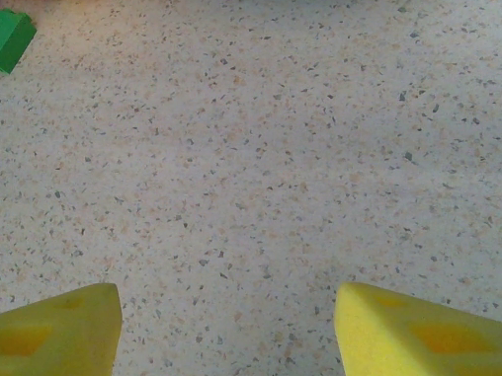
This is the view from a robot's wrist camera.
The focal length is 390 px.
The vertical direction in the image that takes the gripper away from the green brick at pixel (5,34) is down.
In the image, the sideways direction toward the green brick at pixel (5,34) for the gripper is left.
